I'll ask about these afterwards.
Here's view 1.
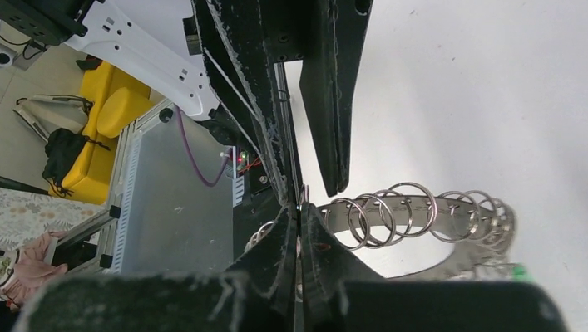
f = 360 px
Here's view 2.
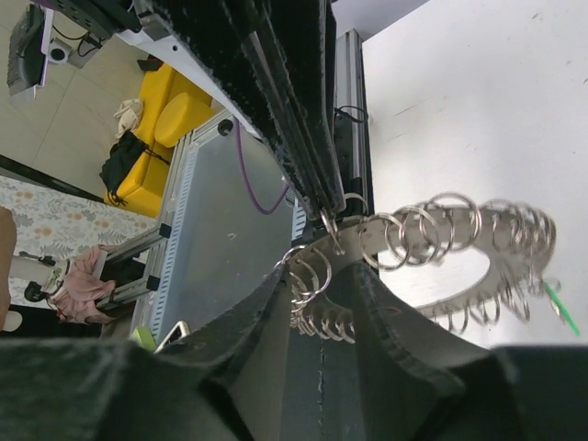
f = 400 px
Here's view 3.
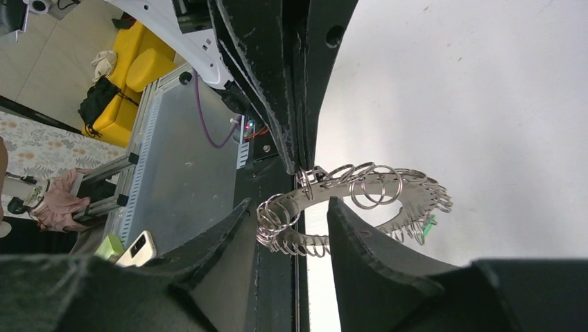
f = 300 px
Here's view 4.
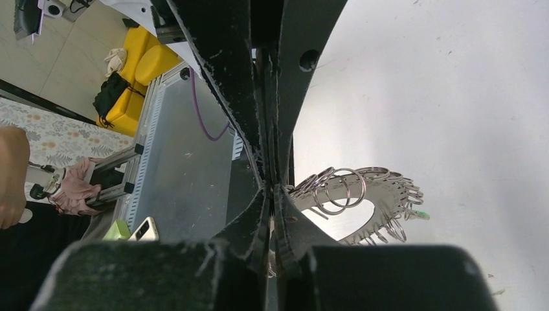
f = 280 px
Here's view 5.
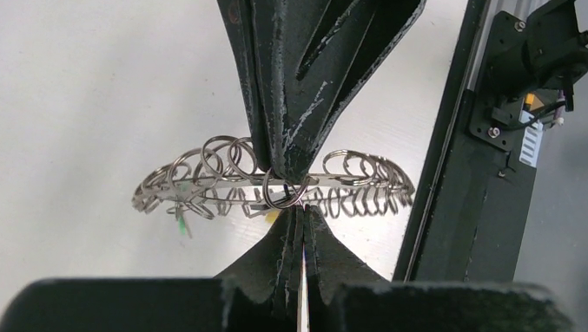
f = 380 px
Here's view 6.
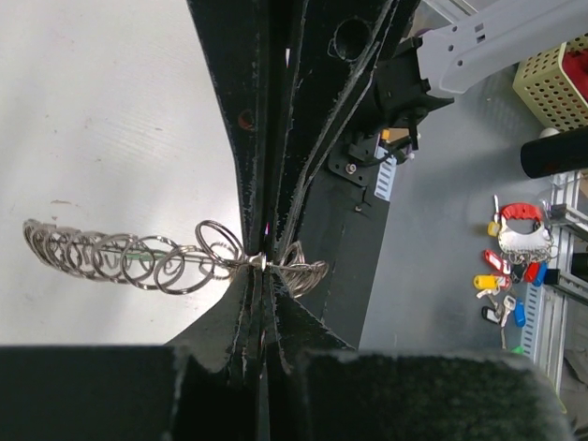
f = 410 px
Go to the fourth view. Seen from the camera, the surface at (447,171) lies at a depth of 0.4 metres.
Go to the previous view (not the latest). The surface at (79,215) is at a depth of 0.4 metres.
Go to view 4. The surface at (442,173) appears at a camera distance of 0.4 metres.
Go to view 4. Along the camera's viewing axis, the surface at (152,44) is 2.5 metres out.
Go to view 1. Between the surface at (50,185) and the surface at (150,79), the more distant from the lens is the surface at (50,185).
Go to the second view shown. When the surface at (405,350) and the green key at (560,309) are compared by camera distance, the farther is the green key at (560,309).
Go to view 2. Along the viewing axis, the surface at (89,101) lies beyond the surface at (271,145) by 2.6 metres.
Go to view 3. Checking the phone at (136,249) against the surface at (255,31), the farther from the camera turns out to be the phone at (136,249).
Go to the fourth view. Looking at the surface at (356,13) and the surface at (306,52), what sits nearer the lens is the surface at (306,52).
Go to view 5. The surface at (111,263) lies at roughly 0.4 metres from the camera.
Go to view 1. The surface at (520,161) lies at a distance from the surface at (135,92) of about 2.4 metres.
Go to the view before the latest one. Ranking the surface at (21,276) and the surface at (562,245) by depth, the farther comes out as the surface at (562,245).
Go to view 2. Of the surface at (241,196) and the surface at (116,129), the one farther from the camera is the surface at (116,129).
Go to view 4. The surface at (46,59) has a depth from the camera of 2.2 metres.
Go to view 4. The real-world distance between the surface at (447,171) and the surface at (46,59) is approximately 2.8 metres.
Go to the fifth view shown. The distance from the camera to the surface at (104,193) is 0.4 metres.
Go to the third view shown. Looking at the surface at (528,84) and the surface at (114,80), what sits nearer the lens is the surface at (528,84).
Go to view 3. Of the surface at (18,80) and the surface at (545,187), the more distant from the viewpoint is the surface at (18,80).
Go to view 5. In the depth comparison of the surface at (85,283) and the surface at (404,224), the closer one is the surface at (85,283).
